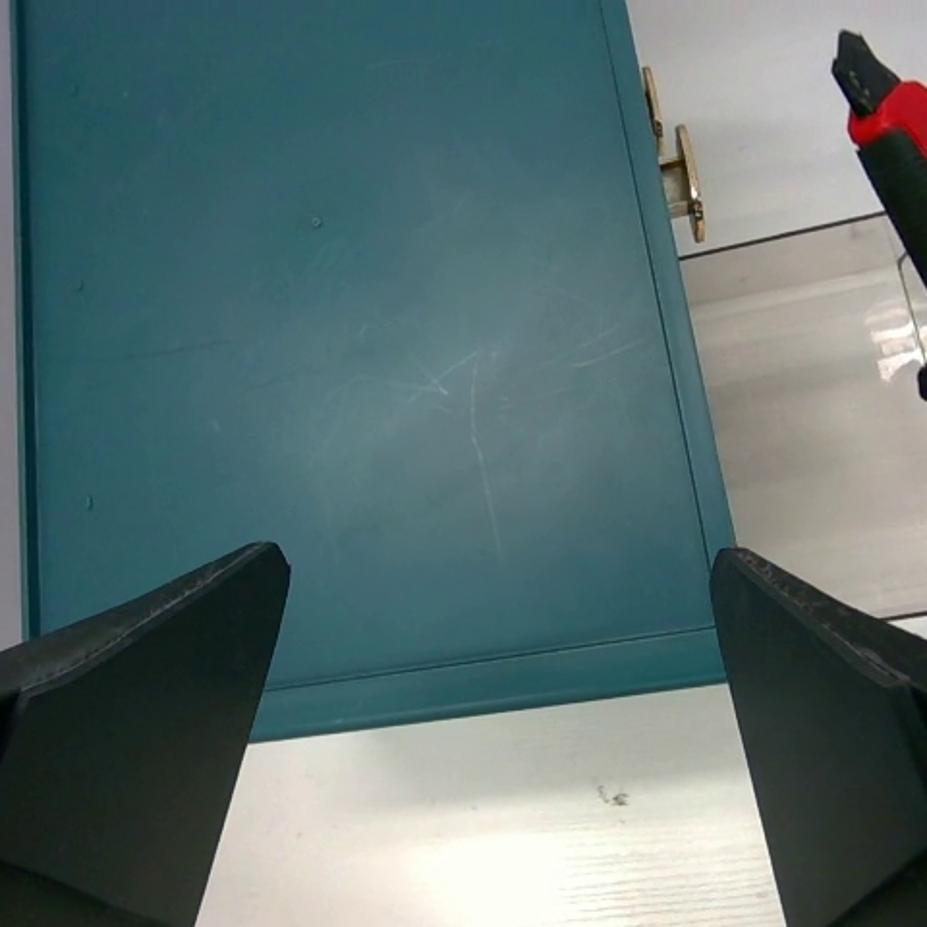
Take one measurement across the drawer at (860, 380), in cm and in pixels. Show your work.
True span ≈ 22.6 cm
Opposite edges: (826, 231), (915, 615)
Span in pixels = sqrt((915 - 826)^2 + (615 - 231)^2) = 394 px
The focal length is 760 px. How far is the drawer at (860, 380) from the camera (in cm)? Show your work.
Distance = focal length * true span / span in pixels = 760 * 22.6 / 394 = 43.6 cm
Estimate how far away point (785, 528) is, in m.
0.423
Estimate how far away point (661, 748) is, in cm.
41.9
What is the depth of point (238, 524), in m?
0.241
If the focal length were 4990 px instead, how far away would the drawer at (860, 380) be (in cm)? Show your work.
Distance = focal length * true span / span in pixels = 4990 * 22.6 / 394 = 286.2 cm
